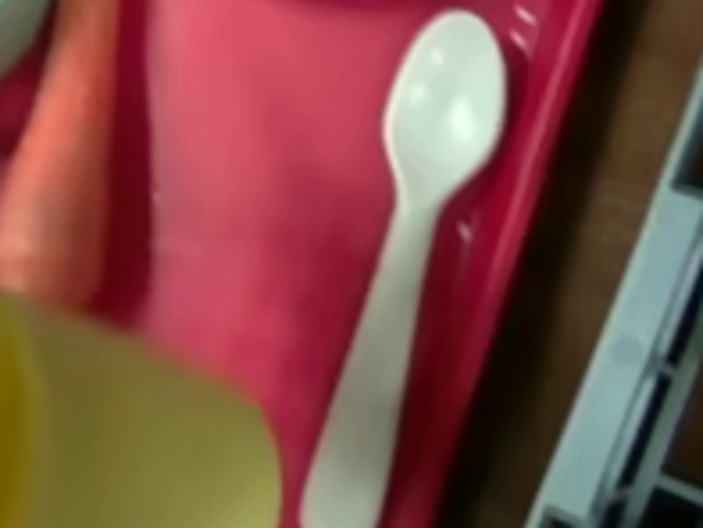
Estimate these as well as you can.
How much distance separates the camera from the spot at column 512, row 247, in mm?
331 mm
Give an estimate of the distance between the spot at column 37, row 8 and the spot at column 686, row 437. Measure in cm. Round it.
24 cm
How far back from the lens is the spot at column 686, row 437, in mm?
326 mm
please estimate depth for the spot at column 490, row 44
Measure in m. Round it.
0.34 m
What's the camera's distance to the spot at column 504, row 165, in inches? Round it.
13 in
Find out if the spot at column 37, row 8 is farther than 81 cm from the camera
no
